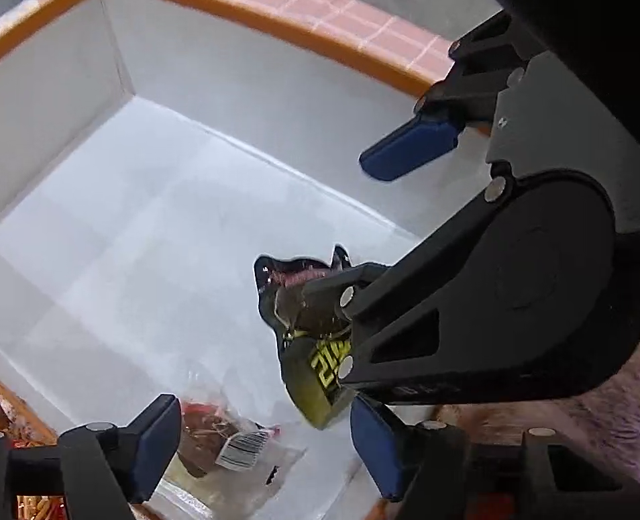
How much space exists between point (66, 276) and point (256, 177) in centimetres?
13.2

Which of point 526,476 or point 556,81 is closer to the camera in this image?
point 526,476

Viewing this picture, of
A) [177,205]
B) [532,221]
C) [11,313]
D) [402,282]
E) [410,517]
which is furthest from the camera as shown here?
[177,205]

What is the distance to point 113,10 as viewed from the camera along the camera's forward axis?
0.280 metres

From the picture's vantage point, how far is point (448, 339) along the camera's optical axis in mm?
96

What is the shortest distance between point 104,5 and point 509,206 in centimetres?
30.0

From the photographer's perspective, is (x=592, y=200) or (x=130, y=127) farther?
(x=130, y=127)

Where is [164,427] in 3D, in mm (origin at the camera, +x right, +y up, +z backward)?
(-37, -41, -113)

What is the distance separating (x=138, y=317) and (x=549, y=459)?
228 millimetres

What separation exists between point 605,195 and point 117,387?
0.235 m

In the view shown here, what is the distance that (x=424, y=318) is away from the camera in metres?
0.105

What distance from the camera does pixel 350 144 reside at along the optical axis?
0.909 ft

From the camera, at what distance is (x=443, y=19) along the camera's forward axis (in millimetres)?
1185

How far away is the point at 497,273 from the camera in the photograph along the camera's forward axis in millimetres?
93

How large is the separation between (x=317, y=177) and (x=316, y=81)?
0.250 ft

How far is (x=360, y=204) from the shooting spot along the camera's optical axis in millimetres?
308

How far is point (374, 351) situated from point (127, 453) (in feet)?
0.198

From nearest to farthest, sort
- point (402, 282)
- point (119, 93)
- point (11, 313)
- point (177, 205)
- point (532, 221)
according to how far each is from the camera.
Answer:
1. point (532, 221)
2. point (402, 282)
3. point (11, 313)
4. point (177, 205)
5. point (119, 93)

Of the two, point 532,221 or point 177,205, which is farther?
point 177,205

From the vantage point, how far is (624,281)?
0.076 meters

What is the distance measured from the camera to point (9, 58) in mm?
243

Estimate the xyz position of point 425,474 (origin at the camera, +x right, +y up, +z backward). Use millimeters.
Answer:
(19, -37, -81)

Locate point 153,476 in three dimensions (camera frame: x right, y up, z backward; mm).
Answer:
(-36, -48, -99)
